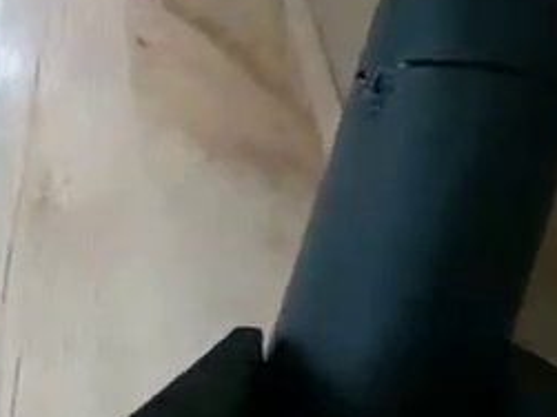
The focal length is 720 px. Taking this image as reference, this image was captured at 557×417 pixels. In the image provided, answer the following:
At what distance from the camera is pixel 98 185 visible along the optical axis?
0.589 feet

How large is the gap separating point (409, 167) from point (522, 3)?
0.023 metres

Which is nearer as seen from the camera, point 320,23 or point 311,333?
point 311,333

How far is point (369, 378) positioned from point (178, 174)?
0.095 meters

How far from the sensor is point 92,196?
179mm

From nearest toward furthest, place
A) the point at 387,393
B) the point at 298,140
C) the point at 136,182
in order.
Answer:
the point at 387,393, the point at 298,140, the point at 136,182

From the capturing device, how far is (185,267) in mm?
154

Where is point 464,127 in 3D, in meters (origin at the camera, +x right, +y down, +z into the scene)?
(0.022, -0.009, 0.083)

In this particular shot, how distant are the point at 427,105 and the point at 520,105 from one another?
0.42 inches

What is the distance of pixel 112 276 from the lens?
164 mm

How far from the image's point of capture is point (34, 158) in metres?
0.198

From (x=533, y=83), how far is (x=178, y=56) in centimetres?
11.7

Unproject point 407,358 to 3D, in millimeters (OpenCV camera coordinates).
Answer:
(15, 17, 82)

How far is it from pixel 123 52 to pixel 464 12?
131mm

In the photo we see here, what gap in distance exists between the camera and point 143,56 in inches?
7.56

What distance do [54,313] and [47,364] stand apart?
12mm

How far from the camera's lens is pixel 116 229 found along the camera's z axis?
0.170 meters

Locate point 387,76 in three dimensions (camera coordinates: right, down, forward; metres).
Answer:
(0.014, -0.016, 0.090)

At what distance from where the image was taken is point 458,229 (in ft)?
0.270

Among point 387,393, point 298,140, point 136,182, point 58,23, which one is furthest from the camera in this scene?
point 58,23

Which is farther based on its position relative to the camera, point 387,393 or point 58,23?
point 58,23

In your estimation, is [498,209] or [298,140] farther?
[298,140]

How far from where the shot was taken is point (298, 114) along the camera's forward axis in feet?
0.509
